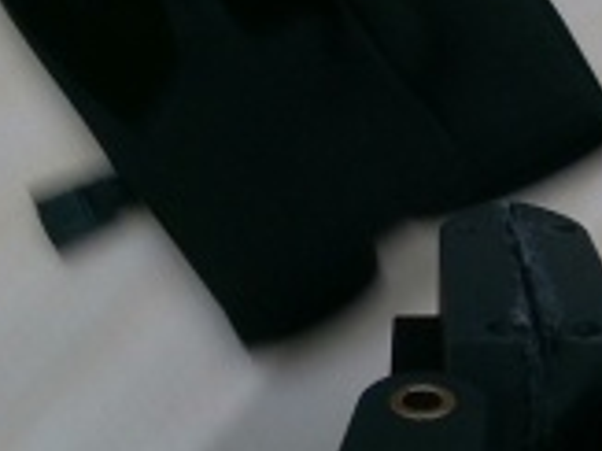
Q1. So how far away from us is the spot at <463, 341> in this picture?
A1. It's about 7.9 cm away.

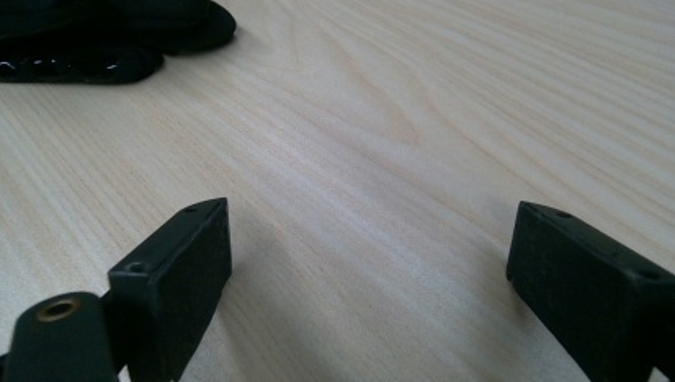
Q2. So how far away from us is the spot at <432, 75> in this picture?
A2. It's about 14.0 cm away.

